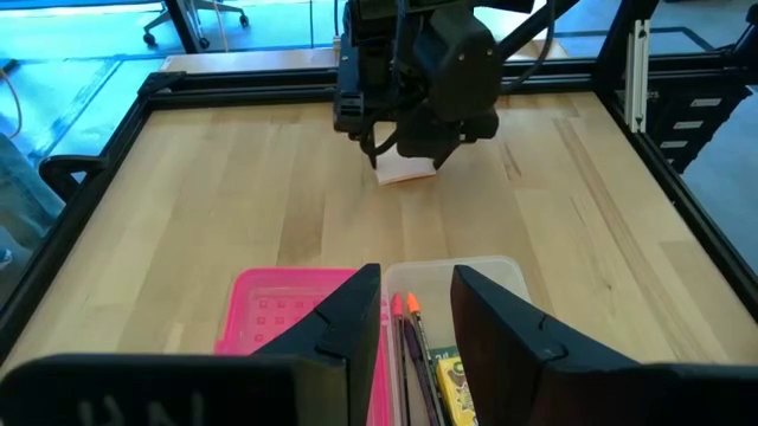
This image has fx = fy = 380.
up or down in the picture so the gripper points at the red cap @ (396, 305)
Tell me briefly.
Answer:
Needs to go down.
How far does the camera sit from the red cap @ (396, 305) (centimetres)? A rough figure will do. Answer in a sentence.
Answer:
The depth is 37 cm.
